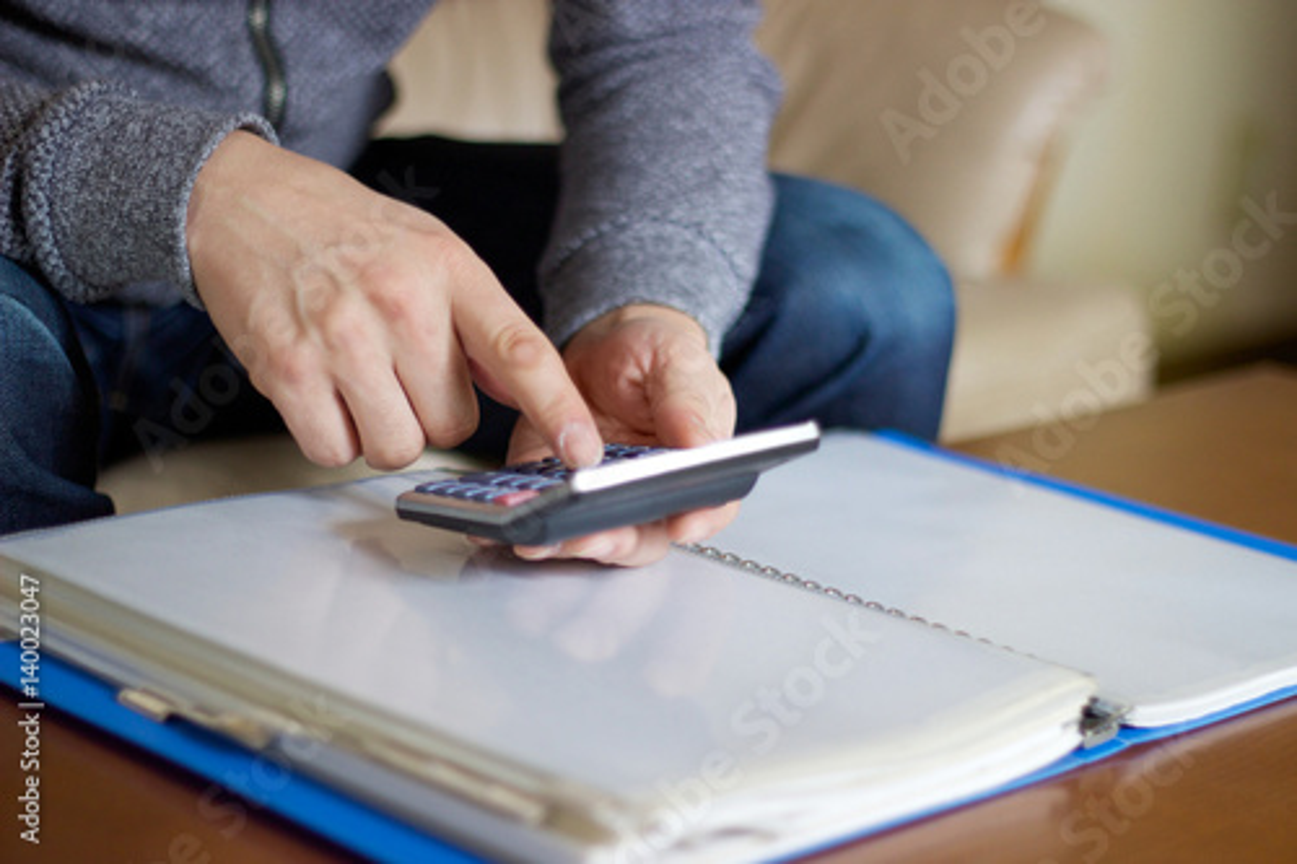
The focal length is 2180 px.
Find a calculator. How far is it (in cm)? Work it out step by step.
Position in the image: (600, 486)
Opposite edges: (403, 517), (818, 444)
Apparent size = sqrt((818 - 403)**2 + (517 - 444)**2) = 421 px
Physical size ~ 13.0 cm
Distance from the camera = focal length * physical size / apparent size = 2180 * 13.0 / 421 = 67.3 cm
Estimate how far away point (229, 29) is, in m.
0.95
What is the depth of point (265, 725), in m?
0.60
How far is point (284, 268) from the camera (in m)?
0.76
